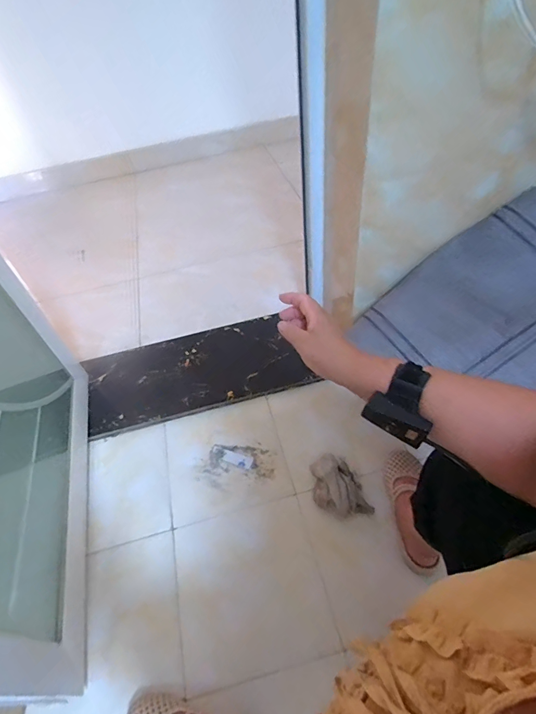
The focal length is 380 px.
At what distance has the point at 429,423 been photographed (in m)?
0.421

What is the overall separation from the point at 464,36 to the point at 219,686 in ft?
3.909

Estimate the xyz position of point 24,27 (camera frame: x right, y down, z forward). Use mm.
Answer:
(-1198, -1618, 1781)

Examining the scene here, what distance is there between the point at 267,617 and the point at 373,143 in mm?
935

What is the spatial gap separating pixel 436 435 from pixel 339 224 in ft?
2.096

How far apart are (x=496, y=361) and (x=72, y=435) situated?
1.019 meters

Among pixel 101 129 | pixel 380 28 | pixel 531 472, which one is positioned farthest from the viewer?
pixel 101 129

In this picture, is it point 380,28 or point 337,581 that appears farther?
point 337,581

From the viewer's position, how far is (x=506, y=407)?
38.4 cm

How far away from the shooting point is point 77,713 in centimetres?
73.1

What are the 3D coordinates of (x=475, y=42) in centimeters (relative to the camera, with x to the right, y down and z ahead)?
(33.3, -50.7, 60.7)

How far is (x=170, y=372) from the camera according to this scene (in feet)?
3.915

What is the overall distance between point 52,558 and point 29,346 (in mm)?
488

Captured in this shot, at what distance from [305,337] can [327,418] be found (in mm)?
566

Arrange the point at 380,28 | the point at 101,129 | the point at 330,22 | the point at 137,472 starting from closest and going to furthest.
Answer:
the point at 380,28
the point at 330,22
the point at 137,472
the point at 101,129

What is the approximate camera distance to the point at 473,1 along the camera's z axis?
56.8 centimetres

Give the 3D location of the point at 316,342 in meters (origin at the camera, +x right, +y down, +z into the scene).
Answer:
(0.062, -0.020, 0.500)

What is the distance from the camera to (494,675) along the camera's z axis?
0.760 feet

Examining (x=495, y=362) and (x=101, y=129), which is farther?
(x=101, y=129)

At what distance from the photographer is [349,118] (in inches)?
28.52

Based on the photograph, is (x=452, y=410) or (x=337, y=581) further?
(x=337, y=581)

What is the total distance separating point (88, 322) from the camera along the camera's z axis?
1.411m

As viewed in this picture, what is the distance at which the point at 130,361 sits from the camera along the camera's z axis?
123.9cm
